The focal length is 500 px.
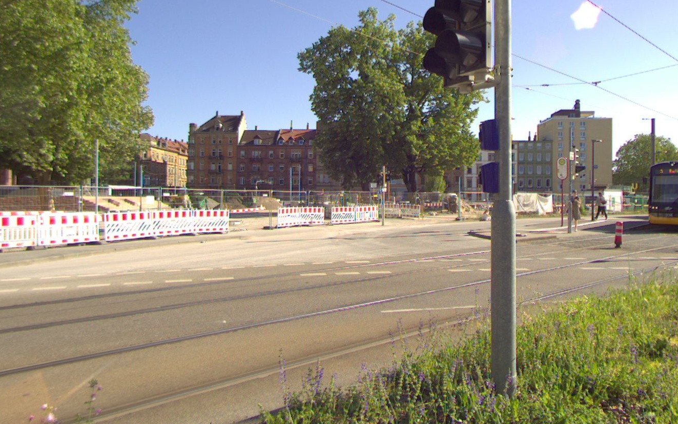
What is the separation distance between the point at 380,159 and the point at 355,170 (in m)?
3.05

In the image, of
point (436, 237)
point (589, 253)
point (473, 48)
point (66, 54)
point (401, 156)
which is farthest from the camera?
point (401, 156)

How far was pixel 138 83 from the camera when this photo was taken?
39.5 meters

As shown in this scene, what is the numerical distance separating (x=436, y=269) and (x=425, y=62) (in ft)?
22.7

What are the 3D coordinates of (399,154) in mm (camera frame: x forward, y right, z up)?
(53653, 6503, 5964)

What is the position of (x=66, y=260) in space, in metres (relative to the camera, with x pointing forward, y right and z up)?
(12.36, -6.52, -1.11)

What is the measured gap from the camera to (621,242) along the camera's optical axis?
53.1ft

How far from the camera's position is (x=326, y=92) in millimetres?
52094

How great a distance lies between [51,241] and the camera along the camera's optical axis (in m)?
17.7

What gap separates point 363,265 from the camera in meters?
10.7

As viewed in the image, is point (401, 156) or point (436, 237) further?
point (401, 156)

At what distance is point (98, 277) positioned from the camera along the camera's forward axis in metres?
9.46

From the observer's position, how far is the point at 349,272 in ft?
32.4

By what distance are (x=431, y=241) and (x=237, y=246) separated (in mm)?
6141

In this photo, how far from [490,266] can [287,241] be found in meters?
8.03

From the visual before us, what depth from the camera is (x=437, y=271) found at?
983 cm

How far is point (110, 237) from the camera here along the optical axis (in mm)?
19266

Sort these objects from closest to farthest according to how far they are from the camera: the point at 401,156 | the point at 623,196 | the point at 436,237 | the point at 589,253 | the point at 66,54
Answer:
the point at 589,253 < the point at 436,237 < the point at 66,54 < the point at 401,156 < the point at 623,196

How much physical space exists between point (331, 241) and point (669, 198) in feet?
59.5

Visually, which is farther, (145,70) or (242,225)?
(145,70)

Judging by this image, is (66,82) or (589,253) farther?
(66,82)

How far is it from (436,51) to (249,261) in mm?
9063

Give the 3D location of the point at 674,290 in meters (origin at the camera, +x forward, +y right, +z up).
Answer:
(5.88, 3.95, -0.89)
